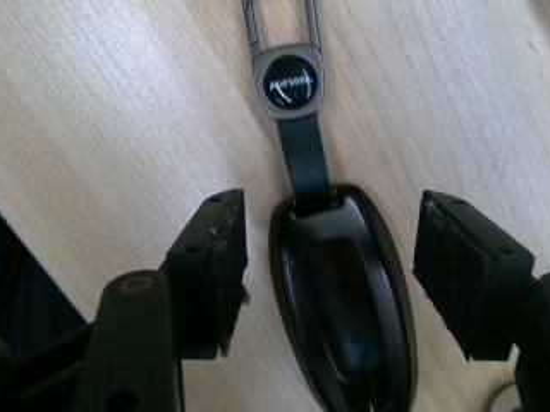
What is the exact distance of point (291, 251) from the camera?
0.377ft

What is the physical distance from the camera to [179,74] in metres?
0.12

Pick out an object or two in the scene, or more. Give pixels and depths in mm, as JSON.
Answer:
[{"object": "dark oval key fob", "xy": [342, 301], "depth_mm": 116}, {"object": "metal clip", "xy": [286, 81], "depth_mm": 107}]

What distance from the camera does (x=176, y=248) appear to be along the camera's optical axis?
74 millimetres

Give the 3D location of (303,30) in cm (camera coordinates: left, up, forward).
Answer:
(-0.9, 5.4, 11.4)

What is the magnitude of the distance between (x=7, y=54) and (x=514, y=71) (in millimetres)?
159

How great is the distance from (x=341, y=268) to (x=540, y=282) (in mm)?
57

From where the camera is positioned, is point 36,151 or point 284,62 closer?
point 284,62

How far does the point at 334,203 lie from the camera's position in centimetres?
11.5

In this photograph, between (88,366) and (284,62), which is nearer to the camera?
(88,366)

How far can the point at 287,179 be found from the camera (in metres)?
0.12

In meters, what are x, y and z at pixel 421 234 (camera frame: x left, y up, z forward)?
(-0.037, -0.007, 0.093)

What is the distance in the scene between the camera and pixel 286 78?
0.11 metres

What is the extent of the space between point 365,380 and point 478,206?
0.07 meters

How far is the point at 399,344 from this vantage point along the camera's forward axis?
0.377 feet

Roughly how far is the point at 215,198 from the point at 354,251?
0.149ft

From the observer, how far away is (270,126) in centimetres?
12.1

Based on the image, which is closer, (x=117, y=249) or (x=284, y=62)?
(x=284, y=62)
